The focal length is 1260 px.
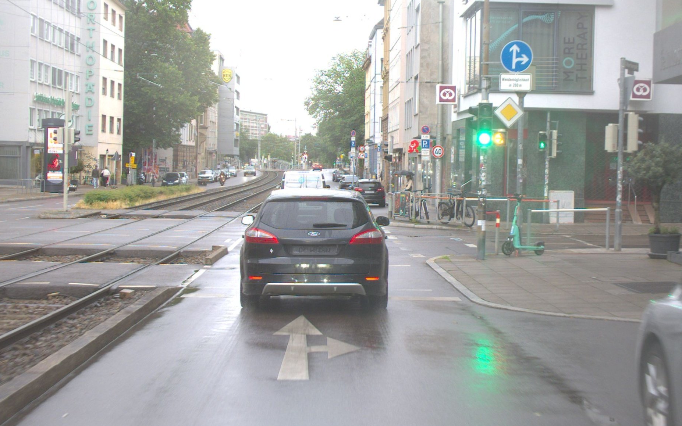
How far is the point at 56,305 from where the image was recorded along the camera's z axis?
16.8 meters

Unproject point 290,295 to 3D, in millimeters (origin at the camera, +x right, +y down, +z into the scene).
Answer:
(-579, 931, 14278)

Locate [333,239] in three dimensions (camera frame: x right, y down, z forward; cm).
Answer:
(-8, 30, 1420)

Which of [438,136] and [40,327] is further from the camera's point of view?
[438,136]

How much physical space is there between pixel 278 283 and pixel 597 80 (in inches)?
1145

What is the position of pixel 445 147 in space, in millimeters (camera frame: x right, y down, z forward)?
(4887, -3049, 58835)

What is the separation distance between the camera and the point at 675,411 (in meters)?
7.05

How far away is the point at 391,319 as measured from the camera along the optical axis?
14.5 metres

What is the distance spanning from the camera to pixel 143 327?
13.4m

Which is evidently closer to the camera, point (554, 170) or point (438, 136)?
point (554, 170)

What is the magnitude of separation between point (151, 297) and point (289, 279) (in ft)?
9.47

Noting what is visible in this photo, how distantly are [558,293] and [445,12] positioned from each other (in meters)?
42.9

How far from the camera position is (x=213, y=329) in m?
13.1

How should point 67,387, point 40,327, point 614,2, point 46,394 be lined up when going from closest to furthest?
point 46,394, point 67,387, point 40,327, point 614,2

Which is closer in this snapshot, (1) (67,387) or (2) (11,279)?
(1) (67,387)

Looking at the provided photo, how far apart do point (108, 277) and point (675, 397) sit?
535 inches

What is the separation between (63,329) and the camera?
45.8ft

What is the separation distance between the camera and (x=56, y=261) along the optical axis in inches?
908

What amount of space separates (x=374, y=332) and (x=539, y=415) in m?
5.83

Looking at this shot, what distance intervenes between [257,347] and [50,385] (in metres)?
3.16

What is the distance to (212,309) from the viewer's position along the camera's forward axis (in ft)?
49.9

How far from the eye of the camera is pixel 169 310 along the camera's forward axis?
15.5 meters

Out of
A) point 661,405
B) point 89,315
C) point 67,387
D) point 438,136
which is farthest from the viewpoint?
point 438,136
